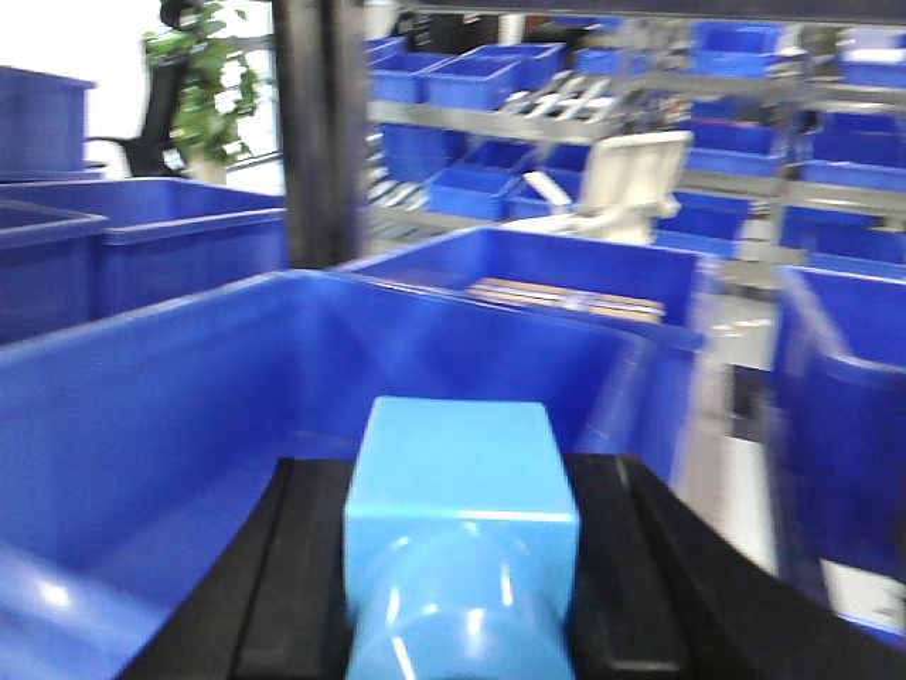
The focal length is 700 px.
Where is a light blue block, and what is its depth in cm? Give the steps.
Pixel: (460, 539)
Endpoints: (344, 538), (576, 538)
Apparent span = 576 − 344 = 232 px
Real span ≈ 3.0 cm
Depth = focal length × real span ÷ apparent span = 700 × 3.0 ÷ 232 = 9.1 cm
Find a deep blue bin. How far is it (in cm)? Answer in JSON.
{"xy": [149, 421], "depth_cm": 47.3}
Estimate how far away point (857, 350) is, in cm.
88.1
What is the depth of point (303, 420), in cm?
64.8
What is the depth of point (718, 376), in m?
0.89
